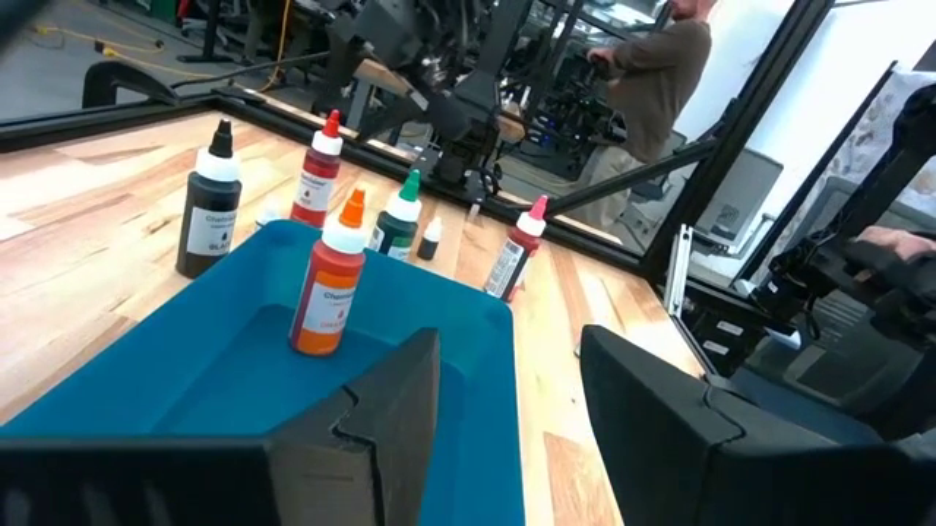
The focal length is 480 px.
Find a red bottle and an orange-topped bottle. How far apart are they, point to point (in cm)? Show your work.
Red bottle: pixel (323, 155), depth ≈ 45.1 cm
Orange-topped bottle: pixel (337, 263), depth ≈ 29.8 cm
Difference in the image plane ≈ 11.9 cm
Depth difference = 45.1 - 29.8 = 15.3 cm
Total distance = √(difference in the image plane² + depth difference²) = √(11.9² + 15.3²) = 19.4 cm
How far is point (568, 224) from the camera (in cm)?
82.2
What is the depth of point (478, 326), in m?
0.368
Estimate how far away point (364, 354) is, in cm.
35.3
